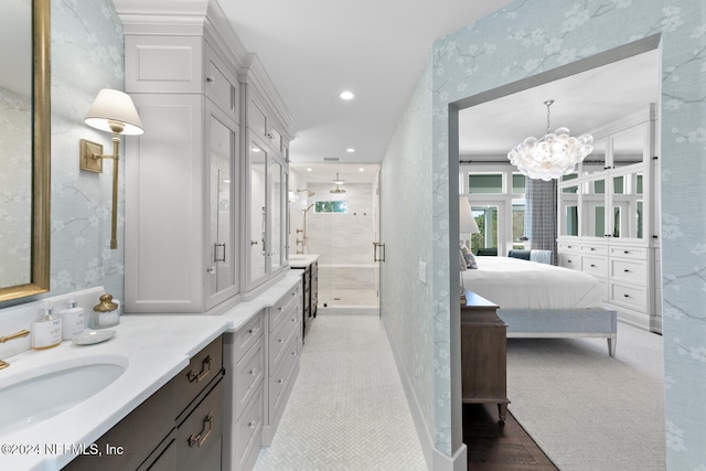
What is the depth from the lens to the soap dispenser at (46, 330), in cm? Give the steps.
Edge pixels: (46, 305), (46, 349)
Actual size across the line of sight ≈ 14.8 cm
Apparent size = 349 - 305 = 44 px
Focal length ≈ 310 px
Depth = focal length · actual size / apparent size = 310 · 14.8 / 44 = 104.3 cm
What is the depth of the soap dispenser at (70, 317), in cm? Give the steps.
Edge pixels: (70, 299), (74, 336)
Actual size across the line of sight ≈ 13.4 cm
Apparent size = √((74 - 70)² + (336 - 299)²) = 37 px
Depth = focal length · actual size / apparent size = 310 · 13.4 / 37 = 112.3 cm
